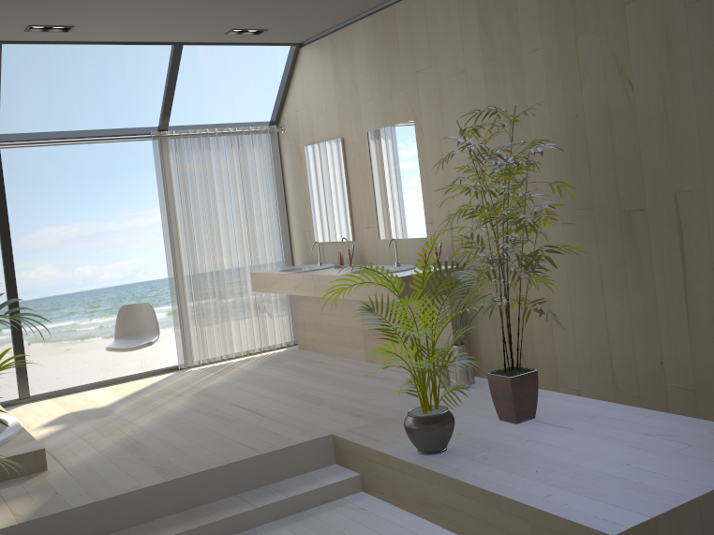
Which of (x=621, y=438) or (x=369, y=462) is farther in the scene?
(x=369, y=462)

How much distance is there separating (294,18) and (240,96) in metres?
11.6

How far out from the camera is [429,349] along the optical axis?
4.37 meters

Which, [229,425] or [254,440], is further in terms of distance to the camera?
[229,425]

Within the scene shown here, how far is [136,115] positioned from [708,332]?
14.8 meters

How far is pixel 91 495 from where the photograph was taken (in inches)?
167

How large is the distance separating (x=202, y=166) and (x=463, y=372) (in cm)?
325

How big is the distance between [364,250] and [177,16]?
2.35 metres

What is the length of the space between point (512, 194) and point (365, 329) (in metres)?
2.60

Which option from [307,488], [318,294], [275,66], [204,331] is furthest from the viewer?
[275,66]

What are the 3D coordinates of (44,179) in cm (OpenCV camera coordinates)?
(-616, -175, 1649)

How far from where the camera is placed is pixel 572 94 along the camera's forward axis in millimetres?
4654

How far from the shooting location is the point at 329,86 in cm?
696

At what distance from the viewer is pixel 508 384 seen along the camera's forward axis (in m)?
4.52

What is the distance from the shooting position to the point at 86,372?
16931mm

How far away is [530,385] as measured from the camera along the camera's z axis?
4572 mm

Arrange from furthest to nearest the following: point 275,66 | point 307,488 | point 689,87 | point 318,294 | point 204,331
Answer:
point 275,66 > point 204,331 > point 318,294 > point 307,488 > point 689,87

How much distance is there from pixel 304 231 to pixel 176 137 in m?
1.43

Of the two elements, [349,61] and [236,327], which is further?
[236,327]

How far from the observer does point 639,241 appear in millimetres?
4408

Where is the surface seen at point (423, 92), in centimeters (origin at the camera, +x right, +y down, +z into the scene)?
(47, -125, 585)

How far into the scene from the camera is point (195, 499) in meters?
4.39

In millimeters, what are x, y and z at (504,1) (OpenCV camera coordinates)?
(912, -1645, 5011)
